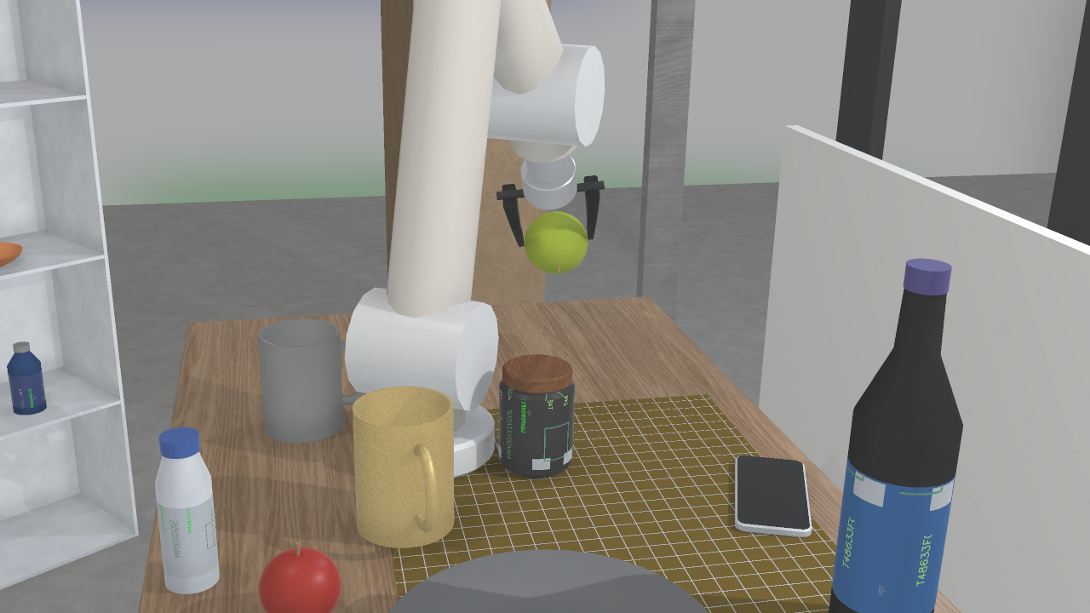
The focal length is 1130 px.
Question: Give the depth of the mug at (404,466) relative to the camera.
Answer: Around 95.7 centimetres.

Question: For point (959,464) and the bottle at (186,513), which is farther from the camera?
Answer: Point (959,464).

Question: Which is at less depth: the jar at (536,415) or point (77,488)?
Answer: The jar at (536,415).

Question: Point (499,78) vs point (303,219): is the first one nearer the camera?
Answer: Yes.

Question: How far away does point (267,567) sit from the point where this was shot?
Answer: Around 86.1 centimetres.

Question: Camera-to-point (754,541) range?
Answer: Around 100.5 centimetres.

Question: What's the range from the camera to point (521,374)?
Answer: Around 108.4 centimetres.

